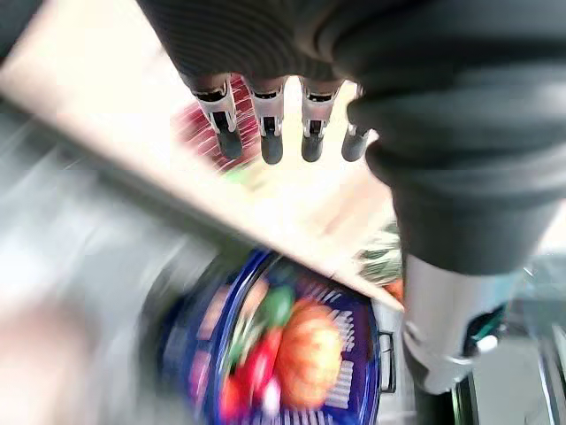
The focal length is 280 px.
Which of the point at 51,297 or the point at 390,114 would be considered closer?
the point at 390,114

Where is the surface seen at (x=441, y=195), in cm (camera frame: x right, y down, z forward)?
(2.9, -0.7, 5.1)

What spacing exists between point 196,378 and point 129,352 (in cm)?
31.6

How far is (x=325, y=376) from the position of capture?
2.043ft

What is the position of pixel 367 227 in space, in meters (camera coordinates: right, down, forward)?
(0.132, -0.004, 0.463)

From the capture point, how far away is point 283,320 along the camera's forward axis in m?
0.655

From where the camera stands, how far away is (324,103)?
136 mm

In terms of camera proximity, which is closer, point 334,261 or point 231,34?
point 231,34

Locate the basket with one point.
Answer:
(349, 390)

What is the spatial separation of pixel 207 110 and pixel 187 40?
0.185ft

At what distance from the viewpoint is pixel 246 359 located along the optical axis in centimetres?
60.1

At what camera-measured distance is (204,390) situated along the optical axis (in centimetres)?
37.7

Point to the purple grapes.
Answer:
[197, 134]

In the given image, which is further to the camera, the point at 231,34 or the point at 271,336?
the point at 271,336

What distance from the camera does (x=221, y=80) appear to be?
0.106 m

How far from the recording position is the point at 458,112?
4.5 centimetres

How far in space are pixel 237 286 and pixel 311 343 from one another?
293mm

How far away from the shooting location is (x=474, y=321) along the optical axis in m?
0.062

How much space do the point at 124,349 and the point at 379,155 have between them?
2.434 ft
